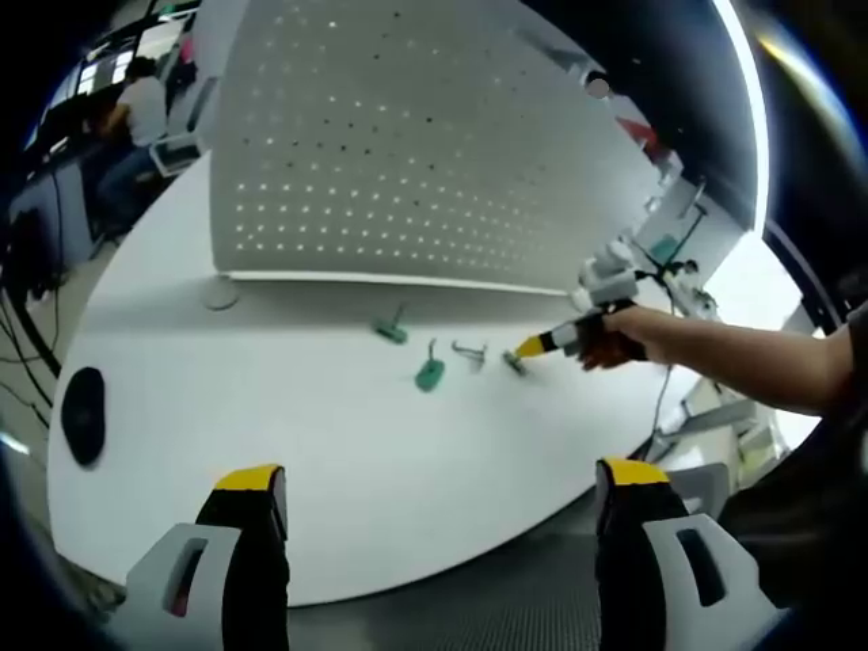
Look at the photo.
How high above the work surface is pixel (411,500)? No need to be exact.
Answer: It's 0 centimetres up.
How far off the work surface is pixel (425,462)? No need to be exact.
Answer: It's 0 centimetres up.
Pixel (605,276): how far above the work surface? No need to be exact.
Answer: It's 17 centimetres up.
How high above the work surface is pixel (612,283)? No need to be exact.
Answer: Its height is 17 centimetres.
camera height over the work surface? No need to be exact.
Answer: It's 25 centimetres up.
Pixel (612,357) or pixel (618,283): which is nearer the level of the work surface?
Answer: Pixel (612,357) is lower.
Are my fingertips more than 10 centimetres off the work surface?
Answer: Yes.
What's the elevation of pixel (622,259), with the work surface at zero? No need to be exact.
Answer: It's 20 centimetres up.
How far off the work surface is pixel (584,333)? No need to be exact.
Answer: It's 11 centimetres up.
